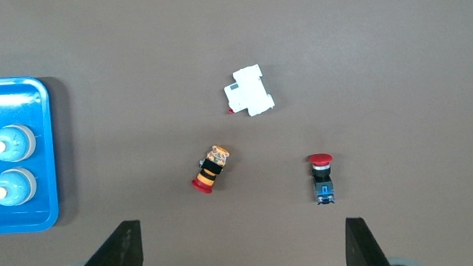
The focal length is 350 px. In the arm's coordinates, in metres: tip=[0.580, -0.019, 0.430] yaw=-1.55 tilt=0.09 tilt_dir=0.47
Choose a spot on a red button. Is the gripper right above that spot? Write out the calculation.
Red button: pixel (322, 176)
Where the gripper would land: (268, 125)
Error right in the image ≈ 0.089 m
Error up in the image ≈ -0.084 m
Image right, in the arm's axes = (cos(yaw), sin(yaw)) = (cos(-1.55), sin(-1.55)) = (0.021, -1.000)
Image up, in the arm's axes = (-sin(yaw), cos(yaw)) = (1.000, 0.021)
Move = error right × image right + error up × image up = 0.089 × (0.021, -1.000) + (-0.084) × (1.000, 0.021) = (-0.082, -0.091) m
Goal = tip + move = (0.580, -0.019) + (-0.082, -0.091) = (0.498, -0.110) m
Distance to move = √((-0.082)² + (-0.091)²) = 0.122 m
Lined up (within 0.02 m)? 0.122 ≥ 0.02, so no
